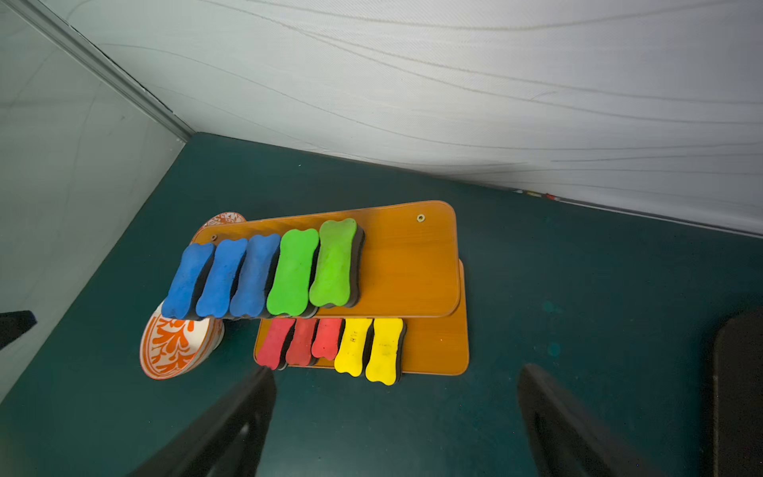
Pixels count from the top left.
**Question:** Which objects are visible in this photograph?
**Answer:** Colourful bone-shaped erasers, orange trays, patterned dishes, gripper fingers, a dark green surface, white sheeting

**Question:** Say whether the arm needs to shift left or right to align with the orange-patterned bowl seen at x=173, y=351. Reply in plain English.
**Answer:** I'm going with left.

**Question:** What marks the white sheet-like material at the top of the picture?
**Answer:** Thin, wavy crease-like lines

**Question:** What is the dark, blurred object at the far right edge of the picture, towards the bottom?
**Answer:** A dark object with a rounded corner

